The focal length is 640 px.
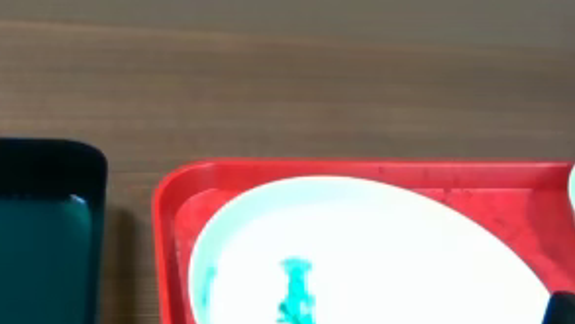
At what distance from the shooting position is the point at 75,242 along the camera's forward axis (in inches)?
13.39

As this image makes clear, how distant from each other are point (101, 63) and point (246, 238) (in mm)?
240

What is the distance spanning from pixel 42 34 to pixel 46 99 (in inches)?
4.46

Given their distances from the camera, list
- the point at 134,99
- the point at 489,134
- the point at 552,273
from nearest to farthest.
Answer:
the point at 552,273, the point at 134,99, the point at 489,134

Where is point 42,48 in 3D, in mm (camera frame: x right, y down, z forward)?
(-210, -97, 522)

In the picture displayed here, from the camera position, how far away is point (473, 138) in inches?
20.40

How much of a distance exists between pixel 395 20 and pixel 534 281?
36.2 centimetres

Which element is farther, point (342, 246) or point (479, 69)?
point (479, 69)

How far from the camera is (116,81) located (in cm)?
49.9

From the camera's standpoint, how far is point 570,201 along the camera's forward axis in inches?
16.42

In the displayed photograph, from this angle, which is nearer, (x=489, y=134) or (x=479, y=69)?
(x=489, y=134)

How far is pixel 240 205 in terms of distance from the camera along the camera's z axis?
36.2cm

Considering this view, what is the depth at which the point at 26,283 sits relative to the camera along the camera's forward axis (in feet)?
1.018

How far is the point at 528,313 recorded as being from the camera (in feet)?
1.122

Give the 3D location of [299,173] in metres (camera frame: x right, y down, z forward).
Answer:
(0.007, 0.007, 0.418)

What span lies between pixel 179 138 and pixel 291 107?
0.104 meters

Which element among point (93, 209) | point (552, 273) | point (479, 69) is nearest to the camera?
point (93, 209)

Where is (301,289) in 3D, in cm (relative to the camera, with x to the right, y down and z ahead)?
(0.6, 6.5, 34.0)

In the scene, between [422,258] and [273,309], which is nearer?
[273,309]

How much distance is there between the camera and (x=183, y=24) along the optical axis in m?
0.597

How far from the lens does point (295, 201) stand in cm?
38.2

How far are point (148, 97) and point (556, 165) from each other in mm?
300

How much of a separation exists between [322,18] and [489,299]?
0.354 m
